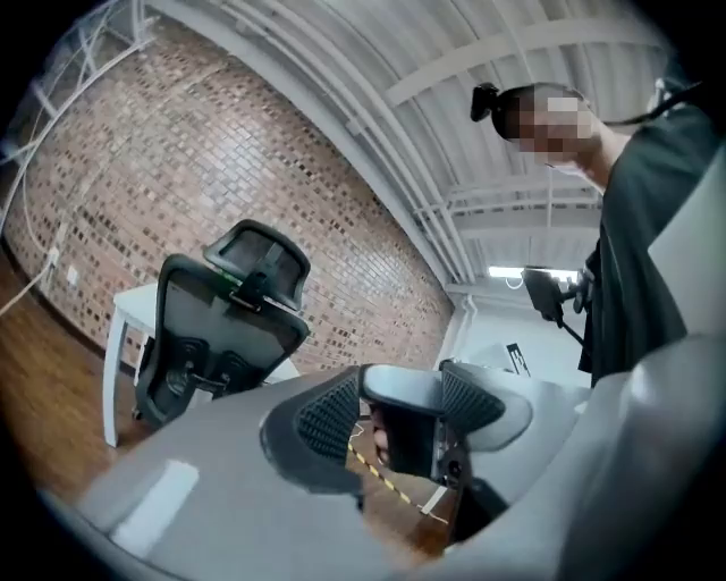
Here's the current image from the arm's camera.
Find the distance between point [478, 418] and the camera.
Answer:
Estimated at 6.4 centimeters.
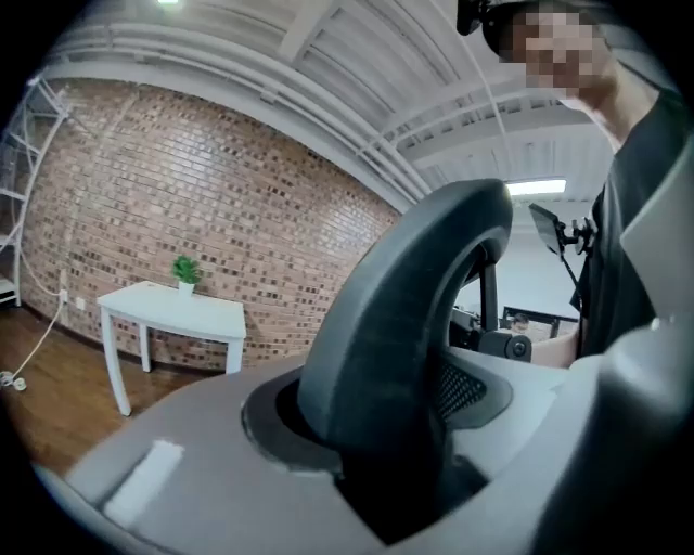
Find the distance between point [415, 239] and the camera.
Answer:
Estimated at 6.0 centimeters.
